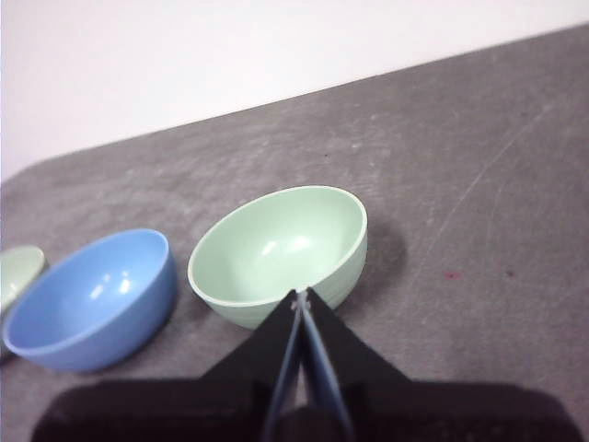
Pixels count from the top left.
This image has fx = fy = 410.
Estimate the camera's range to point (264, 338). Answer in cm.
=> Point (264, 338) has a depth from the camera of 9.6 centimeters.
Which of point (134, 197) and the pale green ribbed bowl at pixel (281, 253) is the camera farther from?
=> Between point (134, 197) and the pale green ribbed bowl at pixel (281, 253), the more distant from the lens is point (134, 197).
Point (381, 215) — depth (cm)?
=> Along the camera's viewing axis, point (381, 215) is 38.1 centimeters out.
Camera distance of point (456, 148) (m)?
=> The z-distance from the camera to point (456, 148) is 0.435 meters.
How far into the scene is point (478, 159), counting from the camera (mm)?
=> The distance between the lens and point (478, 159) is 405 millimeters.
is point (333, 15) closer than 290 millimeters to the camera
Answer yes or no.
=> no
